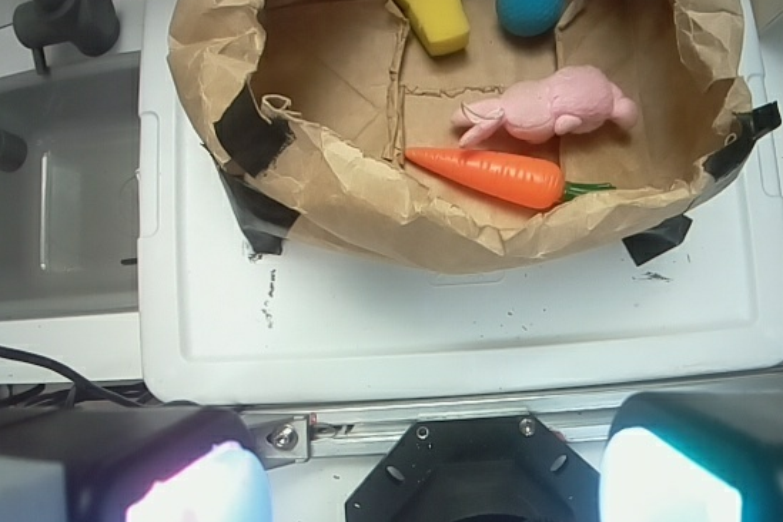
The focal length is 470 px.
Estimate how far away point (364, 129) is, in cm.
29.9
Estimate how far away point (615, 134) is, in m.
0.292
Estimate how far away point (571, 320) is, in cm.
30.5
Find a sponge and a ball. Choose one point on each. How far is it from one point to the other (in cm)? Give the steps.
Sponge: at (428, 2), depth: about 27.8 cm
Ball: at (532, 0), depth: about 27.1 cm
Offset in the image plane: about 6.2 cm
Depth offset = 27.8 - 27.1 = 0.7 cm
Straight-line distance = sqrt(offset in the image plane^2 + depth offset^2) = sqrt(6.2^2 + 0.7^2) = 6.2 cm
